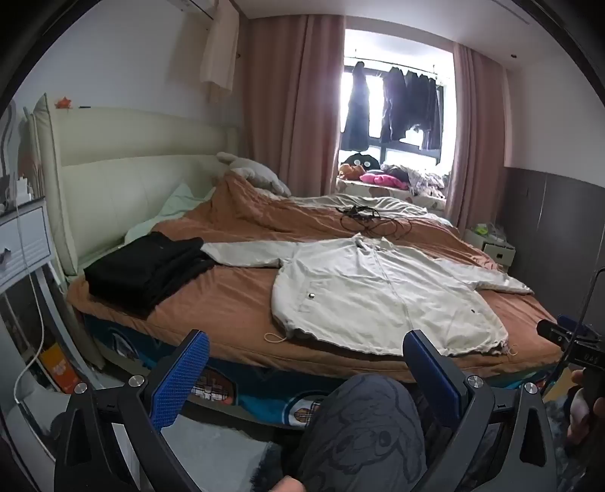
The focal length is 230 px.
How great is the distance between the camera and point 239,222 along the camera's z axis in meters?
1.161

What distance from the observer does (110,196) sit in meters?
0.705

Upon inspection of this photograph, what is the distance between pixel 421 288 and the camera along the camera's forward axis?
65.2 centimetres

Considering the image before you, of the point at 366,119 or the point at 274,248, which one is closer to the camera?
the point at 274,248

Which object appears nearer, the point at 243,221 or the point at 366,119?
the point at 243,221

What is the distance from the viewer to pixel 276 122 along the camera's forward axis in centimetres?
177.3

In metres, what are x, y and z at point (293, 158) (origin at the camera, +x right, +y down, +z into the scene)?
(-0.085, -0.913, 1.879)

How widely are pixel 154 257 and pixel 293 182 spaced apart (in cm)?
164.1

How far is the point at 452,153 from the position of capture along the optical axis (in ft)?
5.514

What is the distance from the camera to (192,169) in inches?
53.05

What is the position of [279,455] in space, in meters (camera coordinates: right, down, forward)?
(-0.073, 0.569, 0.509)

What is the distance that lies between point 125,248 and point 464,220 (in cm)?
243.0

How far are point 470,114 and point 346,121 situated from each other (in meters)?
1.271

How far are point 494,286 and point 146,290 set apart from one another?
111.0 cm

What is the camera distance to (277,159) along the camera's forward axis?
1905 millimetres

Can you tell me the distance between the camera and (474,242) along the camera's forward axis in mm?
1660

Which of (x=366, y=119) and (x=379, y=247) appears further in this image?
(x=366, y=119)

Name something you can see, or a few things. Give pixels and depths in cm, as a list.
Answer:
- orange bedspread [227,303]: 53.7 cm
- large cream zip jacket [378,291]: 61.3 cm
- cream headboard [125,178]: 78.7 cm
